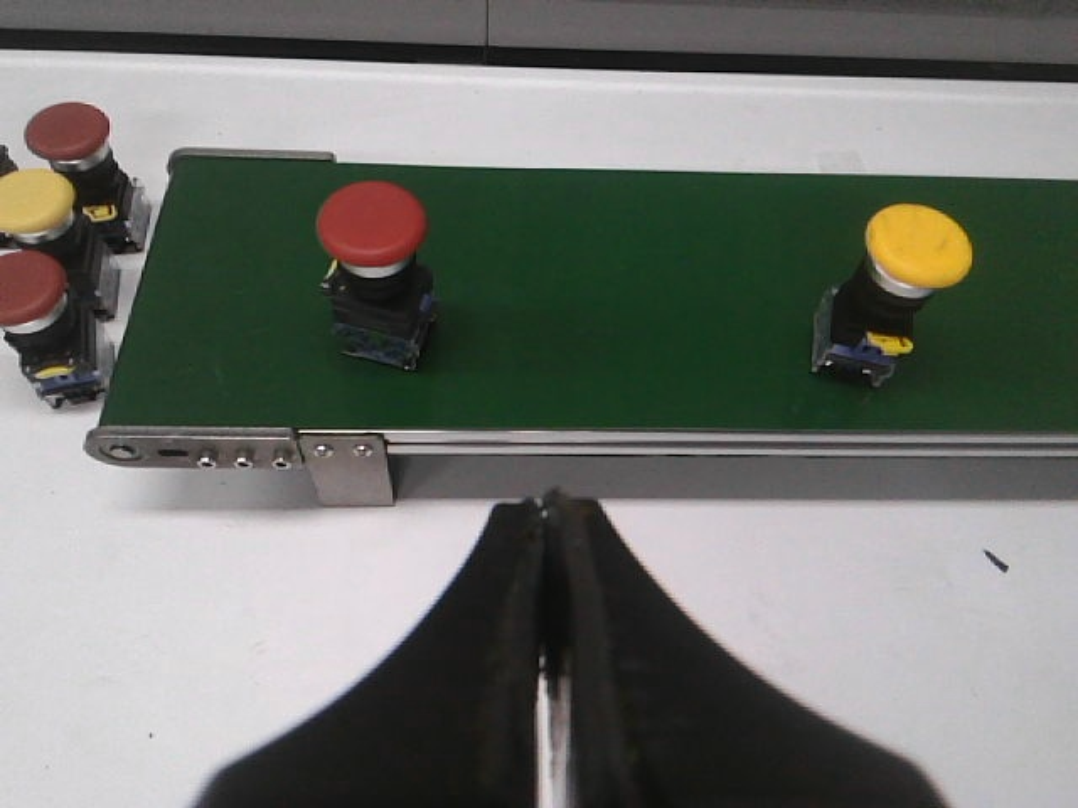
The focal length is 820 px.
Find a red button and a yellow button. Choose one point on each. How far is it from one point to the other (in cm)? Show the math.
Red button: at (373, 223), depth ~ 29.7 cm
Yellow button: at (918, 244), depth ~ 30.7 cm
Gap in the image plane ~ 20.0 cm
Depth gap = 30.7 - 29.7 = 1.0 cm
Straight-line distance = sqrt(gap in the image plane**2 + depth gap**2) = sqrt(20.0**2 + 1.0**2) = 20.0 cm
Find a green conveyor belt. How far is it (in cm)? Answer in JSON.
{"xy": [615, 298], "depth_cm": 37.2}
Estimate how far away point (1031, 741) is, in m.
0.346
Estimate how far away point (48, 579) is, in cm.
35.5
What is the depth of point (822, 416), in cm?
34.3
